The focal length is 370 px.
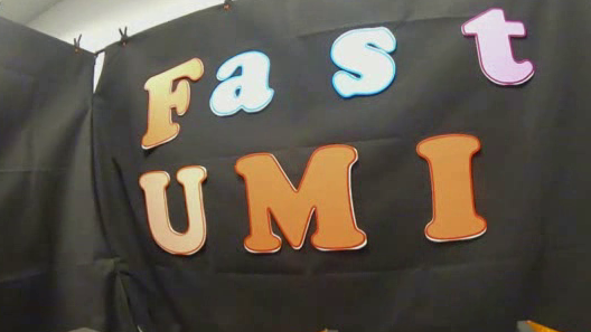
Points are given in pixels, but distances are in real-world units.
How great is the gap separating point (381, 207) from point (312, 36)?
70.5cm

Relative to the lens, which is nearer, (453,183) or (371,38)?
(453,183)

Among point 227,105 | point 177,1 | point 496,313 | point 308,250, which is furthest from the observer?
point 177,1

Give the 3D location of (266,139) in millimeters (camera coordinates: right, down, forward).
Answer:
(-94, -97, 1175)

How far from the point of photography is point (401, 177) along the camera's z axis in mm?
1002

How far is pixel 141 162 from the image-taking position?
1.40 metres

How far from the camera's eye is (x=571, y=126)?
83.7 cm

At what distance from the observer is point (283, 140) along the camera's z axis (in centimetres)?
115.0

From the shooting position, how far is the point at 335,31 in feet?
3.86

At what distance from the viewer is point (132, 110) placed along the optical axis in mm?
1463

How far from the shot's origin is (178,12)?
162.2 centimetres

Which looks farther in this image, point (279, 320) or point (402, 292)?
point (279, 320)

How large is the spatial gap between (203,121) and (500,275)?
1.13 meters

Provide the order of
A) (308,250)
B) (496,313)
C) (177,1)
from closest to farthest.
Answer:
1. (496,313)
2. (308,250)
3. (177,1)

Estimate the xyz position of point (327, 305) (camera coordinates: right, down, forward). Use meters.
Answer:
(0.073, 0.480, 1.037)

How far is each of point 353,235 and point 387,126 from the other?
1.224 ft

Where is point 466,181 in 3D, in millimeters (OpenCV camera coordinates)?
(467, 48, 932)

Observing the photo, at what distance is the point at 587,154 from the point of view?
0.80 m

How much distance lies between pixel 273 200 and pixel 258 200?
0.06 metres

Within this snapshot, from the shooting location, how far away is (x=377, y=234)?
3.278 ft

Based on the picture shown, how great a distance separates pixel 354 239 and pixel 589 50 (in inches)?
40.45

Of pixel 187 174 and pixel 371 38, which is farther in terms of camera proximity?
pixel 187 174

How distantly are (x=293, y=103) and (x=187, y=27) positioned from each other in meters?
0.75
